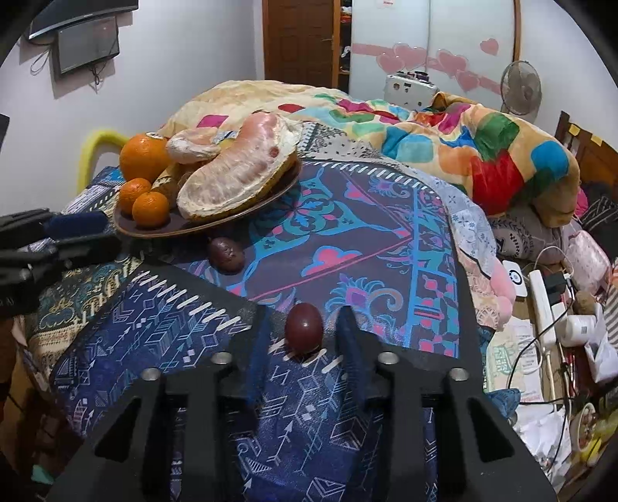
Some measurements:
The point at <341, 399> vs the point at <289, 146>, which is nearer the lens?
point at <341, 399>

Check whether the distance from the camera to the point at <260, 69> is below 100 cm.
No.

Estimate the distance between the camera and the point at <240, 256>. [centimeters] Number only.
15.2

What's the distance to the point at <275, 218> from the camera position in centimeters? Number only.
18.9

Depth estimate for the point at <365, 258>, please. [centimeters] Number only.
15.8

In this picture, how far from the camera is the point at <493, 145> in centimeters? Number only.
39.8

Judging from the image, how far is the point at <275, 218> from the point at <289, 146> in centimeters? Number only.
5.8

